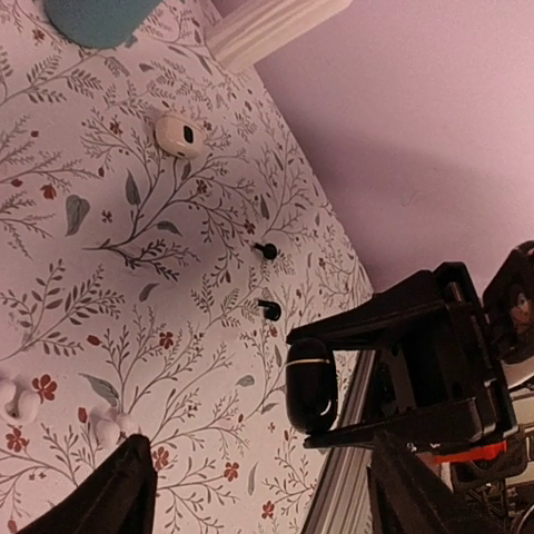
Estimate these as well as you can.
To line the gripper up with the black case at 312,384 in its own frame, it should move 2.1 centimeters right and 2.5 centimeters down.
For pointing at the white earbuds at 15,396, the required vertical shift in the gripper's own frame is down.
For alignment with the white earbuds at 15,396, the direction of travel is left.
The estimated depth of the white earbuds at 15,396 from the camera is 17.0 centimeters.
